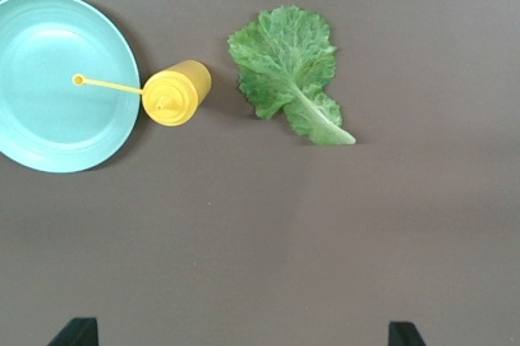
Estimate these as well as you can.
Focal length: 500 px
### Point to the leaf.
[289, 73]

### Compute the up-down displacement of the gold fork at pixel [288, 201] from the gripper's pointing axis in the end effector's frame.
gold fork not found

